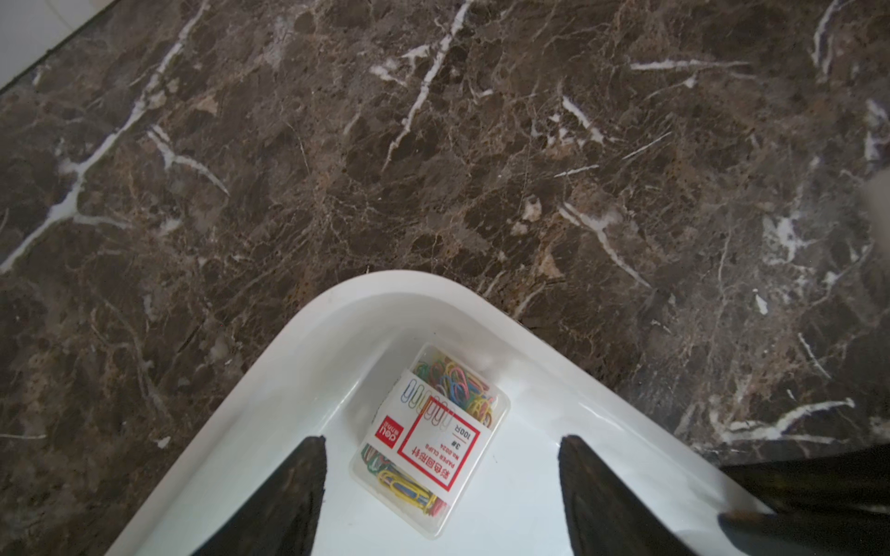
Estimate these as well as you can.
Q: Would you mind estimating how wide the label at pixel (424, 433) is (cm)?
A: 5.0 centimeters
Q: ok so the label at pixel (424, 433) and the large shallow white plastic tray, which one is further away from the camera in this shot
A: The label
Q: The label at pixel (424, 433) from the large shallow white plastic tray at pixel (245, 441), distance (cm)?
A: 7.4 centimeters
